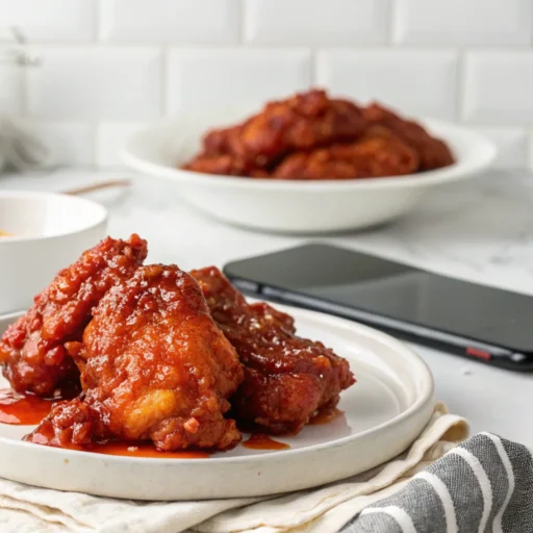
Could you estimate how far the white ceramic plate seen at (182, 479) is from the camera?
66.5 centimeters
How long is it, the white serving bowl seen at (295, 193)?
25.5 centimeters
